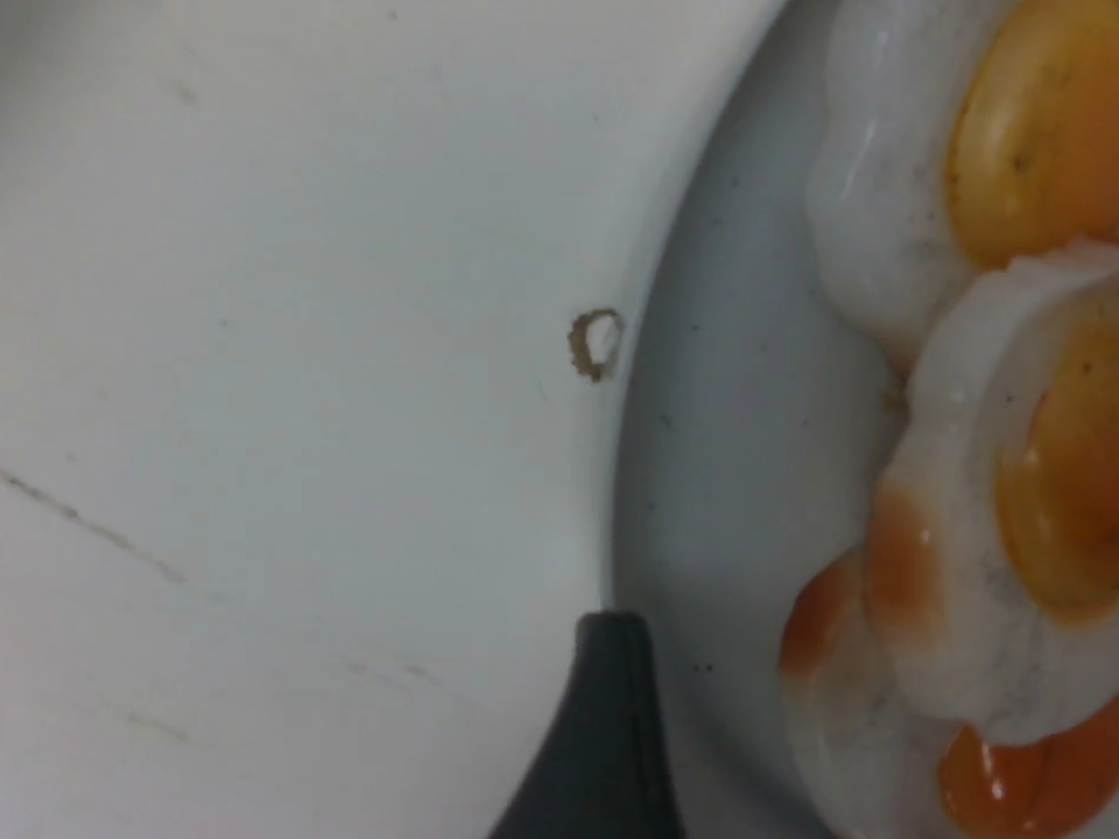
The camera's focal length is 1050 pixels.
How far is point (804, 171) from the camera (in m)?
0.13
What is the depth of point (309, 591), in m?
0.13
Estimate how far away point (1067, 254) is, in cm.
13.8
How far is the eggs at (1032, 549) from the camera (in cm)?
13.7
